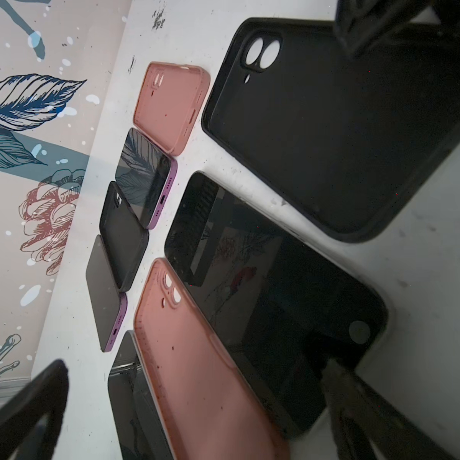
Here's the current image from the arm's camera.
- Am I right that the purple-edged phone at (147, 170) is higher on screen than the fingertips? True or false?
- True.
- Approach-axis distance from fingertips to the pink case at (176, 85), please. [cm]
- Around 24.0 cm forward.
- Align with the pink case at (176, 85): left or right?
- Hmm, left.
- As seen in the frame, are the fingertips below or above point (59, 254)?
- In the frame, the fingertips are below point (59, 254).
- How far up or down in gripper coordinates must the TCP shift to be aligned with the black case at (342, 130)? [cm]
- Move 7.1 cm up.
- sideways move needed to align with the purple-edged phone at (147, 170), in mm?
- 46 mm left, roughly.
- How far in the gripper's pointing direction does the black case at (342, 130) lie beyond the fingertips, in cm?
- Still 6.2 cm.
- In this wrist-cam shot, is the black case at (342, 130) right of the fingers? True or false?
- True.
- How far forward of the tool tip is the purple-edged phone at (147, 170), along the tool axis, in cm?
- Close to 21.3 cm.
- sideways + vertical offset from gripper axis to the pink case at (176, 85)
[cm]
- It's 1.4 cm left and 8.8 cm up.
